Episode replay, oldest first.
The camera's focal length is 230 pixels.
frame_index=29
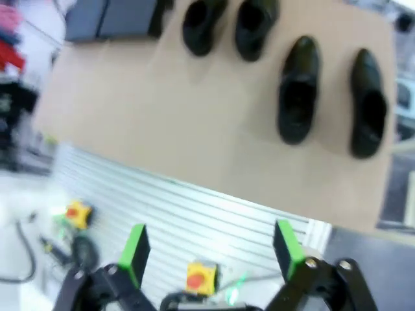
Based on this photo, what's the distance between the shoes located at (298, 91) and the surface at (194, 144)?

The distance of the shoes located at (298, 91) from the surface at (194, 144) is about 26.1 centimetres.

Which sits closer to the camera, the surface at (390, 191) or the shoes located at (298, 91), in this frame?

Comparing the surface at (390, 191) and the shoes located at (298, 91), the smaller distance from the camera belongs to the shoes located at (298, 91).

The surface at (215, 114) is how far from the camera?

The camera's distance to the surface at (215, 114) comes out to 54.4 centimetres.

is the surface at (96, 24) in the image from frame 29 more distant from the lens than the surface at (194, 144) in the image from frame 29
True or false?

true

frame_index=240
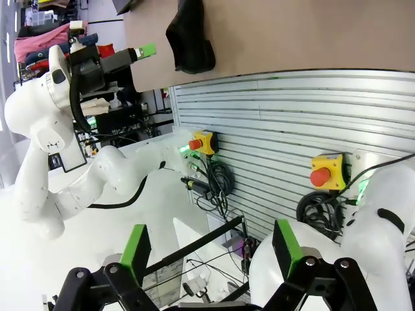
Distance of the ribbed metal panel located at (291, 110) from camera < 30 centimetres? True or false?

false

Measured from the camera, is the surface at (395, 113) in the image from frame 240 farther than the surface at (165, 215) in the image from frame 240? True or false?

false

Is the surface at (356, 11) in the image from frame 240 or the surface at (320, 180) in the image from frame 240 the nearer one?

Of the surface at (356, 11) in the image from frame 240 and the surface at (320, 180) in the image from frame 240, nearest the camera position is the surface at (356, 11) in the image from frame 240.

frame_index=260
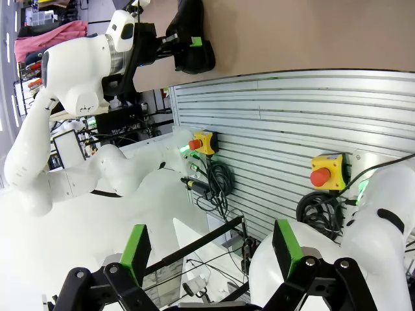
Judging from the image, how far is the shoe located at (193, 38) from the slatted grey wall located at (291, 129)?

The distance separating the shoe located at (193, 38) and the slatted grey wall located at (291, 129) is roughly 35.2 centimetres.

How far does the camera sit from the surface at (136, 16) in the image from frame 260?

The z-distance from the camera to the surface at (136, 16) in the image from frame 260 is 42.3 centimetres.

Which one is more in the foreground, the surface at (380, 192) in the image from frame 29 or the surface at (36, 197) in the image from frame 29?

The surface at (380, 192) in the image from frame 29 and the surface at (36, 197) in the image from frame 29 differ in depth, and the closer of them is the surface at (380, 192) in the image from frame 29.

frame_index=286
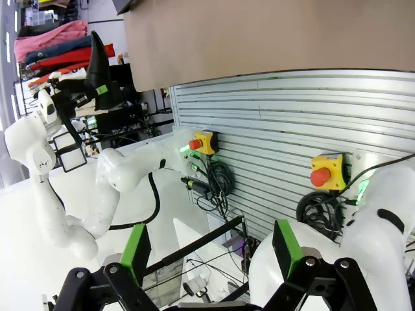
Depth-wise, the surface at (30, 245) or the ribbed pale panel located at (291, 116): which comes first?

Checking the surface at (30, 245) against the ribbed pale panel located at (291, 116), the one with less depth is the ribbed pale panel located at (291, 116).

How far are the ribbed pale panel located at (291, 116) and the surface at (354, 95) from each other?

Going straight from the ribbed pale panel located at (291, 116) to the surface at (354, 95) covers 18.8 centimetres.

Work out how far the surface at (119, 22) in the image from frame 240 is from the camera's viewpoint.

The distance from the camera to the surface at (119, 22) in the image from frame 240 is 308.5 centimetres.

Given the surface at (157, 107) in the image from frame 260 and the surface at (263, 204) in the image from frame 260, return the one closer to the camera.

Between the surface at (157, 107) in the image from frame 260 and the surface at (263, 204) in the image from frame 260, the one that comes first in depth is the surface at (263, 204) in the image from frame 260.

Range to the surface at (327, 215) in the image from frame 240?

The depth of the surface at (327, 215) in the image from frame 240 is 59.2 centimetres.

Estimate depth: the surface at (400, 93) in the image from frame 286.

In camera coordinates, the surface at (400, 93) in the image from frame 286 has a depth of 35.1 centimetres.

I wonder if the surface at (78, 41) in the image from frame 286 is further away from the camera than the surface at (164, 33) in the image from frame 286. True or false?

true

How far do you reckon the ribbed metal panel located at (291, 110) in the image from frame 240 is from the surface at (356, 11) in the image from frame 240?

Measured point to point, the ribbed metal panel located at (291, 110) in the image from frame 240 and the surface at (356, 11) in the image from frame 240 are 34.3 centimetres apart.

